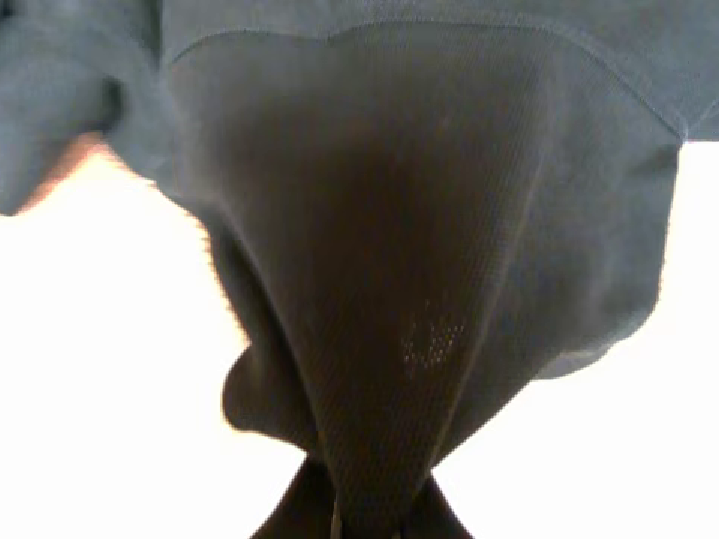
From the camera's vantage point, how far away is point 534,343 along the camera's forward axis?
19.7 centimetres

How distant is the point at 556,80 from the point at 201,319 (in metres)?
0.178

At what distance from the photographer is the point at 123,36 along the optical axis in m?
0.162

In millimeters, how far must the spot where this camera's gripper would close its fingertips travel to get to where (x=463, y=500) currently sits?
164

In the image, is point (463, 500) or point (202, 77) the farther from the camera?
point (463, 500)

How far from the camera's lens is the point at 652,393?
0.681 ft

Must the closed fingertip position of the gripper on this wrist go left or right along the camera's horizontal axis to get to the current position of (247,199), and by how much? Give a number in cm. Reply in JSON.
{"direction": "left", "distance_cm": 4.0}

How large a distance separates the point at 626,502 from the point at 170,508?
227 millimetres

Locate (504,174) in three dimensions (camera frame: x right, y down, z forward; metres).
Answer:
(0.049, -0.032, 0.164)

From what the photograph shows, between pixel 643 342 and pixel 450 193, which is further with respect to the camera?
pixel 643 342

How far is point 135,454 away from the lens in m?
0.252

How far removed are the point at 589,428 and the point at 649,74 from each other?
147 mm

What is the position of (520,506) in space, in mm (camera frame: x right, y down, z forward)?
(76, 112, 227)

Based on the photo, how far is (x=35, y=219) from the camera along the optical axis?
0.757ft

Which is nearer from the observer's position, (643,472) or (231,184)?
(231,184)

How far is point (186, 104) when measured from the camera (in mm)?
170

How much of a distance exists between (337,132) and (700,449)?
0.207m

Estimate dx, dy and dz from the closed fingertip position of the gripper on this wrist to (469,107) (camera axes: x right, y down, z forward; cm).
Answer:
(3.6, -8.8, 6.6)

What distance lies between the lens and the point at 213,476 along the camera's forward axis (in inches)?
9.77

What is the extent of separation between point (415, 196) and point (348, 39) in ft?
0.184

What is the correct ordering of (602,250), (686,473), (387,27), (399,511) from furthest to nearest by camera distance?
(686,473)
(602,250)
(387,27)
(399,511)

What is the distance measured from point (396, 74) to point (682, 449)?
7.92 inches

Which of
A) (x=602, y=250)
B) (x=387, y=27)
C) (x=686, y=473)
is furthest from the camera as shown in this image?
(x=686, y=473)

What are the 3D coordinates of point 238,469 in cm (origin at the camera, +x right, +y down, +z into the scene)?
(-6.1, 10.1, 24.5)

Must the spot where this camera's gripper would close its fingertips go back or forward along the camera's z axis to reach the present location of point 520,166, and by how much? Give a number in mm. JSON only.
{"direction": "forward", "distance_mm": 69}

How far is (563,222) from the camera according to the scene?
7.11 inches

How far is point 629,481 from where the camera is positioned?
0.217 m
